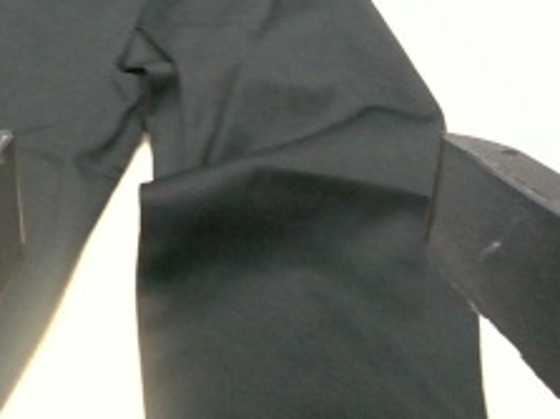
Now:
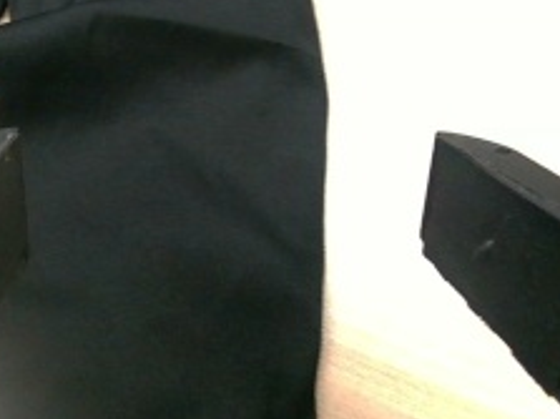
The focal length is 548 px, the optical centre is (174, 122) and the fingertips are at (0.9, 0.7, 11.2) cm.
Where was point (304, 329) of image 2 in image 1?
out of view
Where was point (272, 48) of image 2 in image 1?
[418, 201]
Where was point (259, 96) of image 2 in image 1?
[409, 250]
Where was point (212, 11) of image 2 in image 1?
[359, 162]
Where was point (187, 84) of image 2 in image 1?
[336, 234]
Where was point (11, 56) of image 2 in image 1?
[175, 210]
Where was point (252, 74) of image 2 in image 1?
[399, 226]
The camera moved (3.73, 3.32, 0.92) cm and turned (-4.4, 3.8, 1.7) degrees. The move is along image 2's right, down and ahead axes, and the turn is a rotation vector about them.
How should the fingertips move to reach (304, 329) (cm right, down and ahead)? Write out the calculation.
Same point in image 1: out of view, so can't triangulate
Depth ~ 14.2 cm
Right of the camera = (x - centre x) * depth / focal length = (304 - 174) * 14.2 / 548 = 3.4 cm
Down from the camera = (y - centre y) * depth / focal length = (329 - 122) * 14.2 / 548 = 5.4 cm
Offset = (right, down, depth) - fingertips = (3.4, 5.4, 14.2) - (0.9, 0.7, 11.2) = (2.5, 4.7, 3.0) cm
Between the fingers? no
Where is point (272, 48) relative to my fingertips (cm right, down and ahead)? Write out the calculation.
Same point in image 1: (418, 201)
Lens distortion: small
Corrected for the turn = (418, 201) rotated by (4.4, -3.8, -1.7) degrees = (376, 150)
Parallax in x = 376 - 272 = 104 px
Pixels from centre = 376 - 174 = 202 px
Depth = (focal length * move right - pixels from centre * move ahead) / parallax = (548 * 3.73 - 202 * 0.92) / 104 = (2044.04 - 185.84) / 104 = 1858.2 / 104 = 17.9 cm
Right of the camera = (x - centre x) * depth / focal length = (272 - 174) * 17.9 / 548 = 3.2 cm
Down from the camera = (y - centre y) * depth / focal length = (48 - 122) * 17.9 / 548 = -2.4 cm
Offset = (right, down, depth) - fingertips = (3.2, -2.4, 17.9) - (0.9, 0.7, 11.2) = (2.3, -3.1, 6.7) cm
Between the fingers? no
